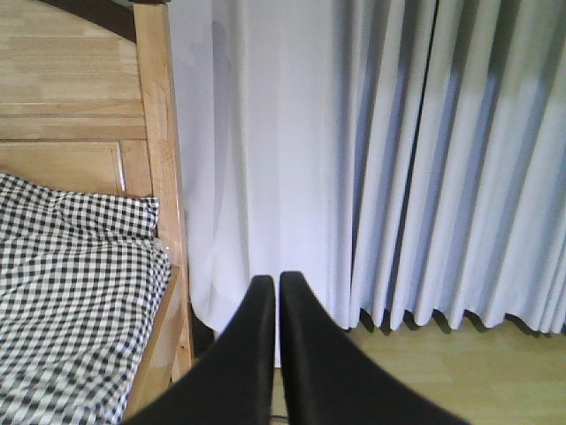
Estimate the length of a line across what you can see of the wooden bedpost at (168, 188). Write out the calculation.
Physical size ~ 6.7 cm
Edges: (153, 190), (181, 188)
Size in pixels = sqrt((181 - 153)**2 + (190 - 188)**2) = 28 px
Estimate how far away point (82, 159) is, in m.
1.029
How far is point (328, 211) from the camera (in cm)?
118.5
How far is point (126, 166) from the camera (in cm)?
103.8
